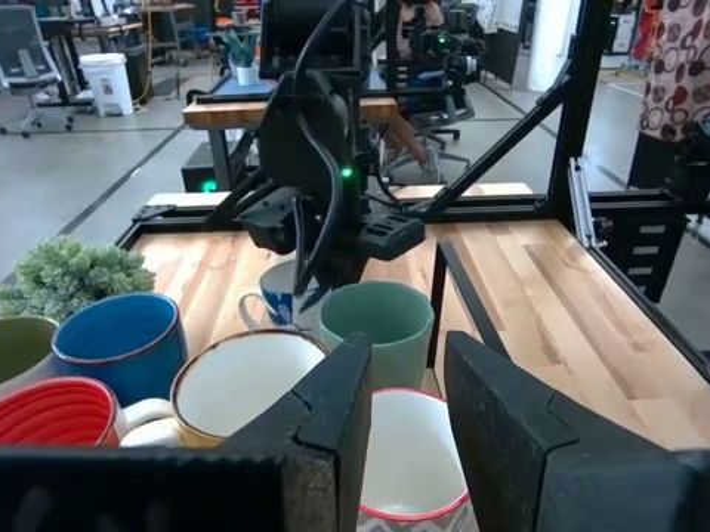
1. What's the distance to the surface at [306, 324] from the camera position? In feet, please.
Roughly 1.3 feet
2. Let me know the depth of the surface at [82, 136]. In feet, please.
Roughly 15.7 feet
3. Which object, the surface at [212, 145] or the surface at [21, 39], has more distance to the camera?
The surface at [21, 39]
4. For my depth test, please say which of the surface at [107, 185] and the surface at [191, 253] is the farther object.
The surface at [107, 185]
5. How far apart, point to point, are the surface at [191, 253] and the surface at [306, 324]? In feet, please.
Roughly 1.5 feet
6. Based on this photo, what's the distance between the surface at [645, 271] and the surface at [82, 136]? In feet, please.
Roughly 17.2 feet
